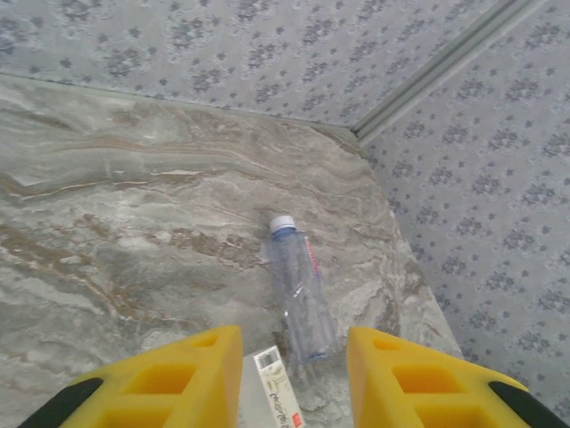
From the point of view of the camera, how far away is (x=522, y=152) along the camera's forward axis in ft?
1.998

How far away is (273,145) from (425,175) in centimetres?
35.1

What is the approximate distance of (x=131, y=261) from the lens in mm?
354

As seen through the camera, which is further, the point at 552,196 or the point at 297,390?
the point at 552,196

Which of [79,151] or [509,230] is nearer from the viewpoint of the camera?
[79,151]

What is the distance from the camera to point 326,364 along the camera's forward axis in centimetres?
44.3

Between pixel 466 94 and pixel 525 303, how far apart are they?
1.318ft

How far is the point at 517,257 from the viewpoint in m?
0.628

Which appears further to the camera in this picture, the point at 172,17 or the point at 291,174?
the point at 291,174

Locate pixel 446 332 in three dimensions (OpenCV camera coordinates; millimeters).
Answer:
(290, 217, 640)

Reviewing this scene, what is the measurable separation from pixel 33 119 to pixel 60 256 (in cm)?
15.5

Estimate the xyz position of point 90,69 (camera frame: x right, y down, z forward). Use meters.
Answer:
(-0.238, -0.174, 0.414)

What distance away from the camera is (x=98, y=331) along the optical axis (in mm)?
308

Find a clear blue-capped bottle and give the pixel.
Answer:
(302,295)

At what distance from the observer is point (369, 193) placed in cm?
69.8

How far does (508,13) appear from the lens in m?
0.591

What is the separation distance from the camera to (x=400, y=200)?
2.572 feet

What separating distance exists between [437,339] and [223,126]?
514mm
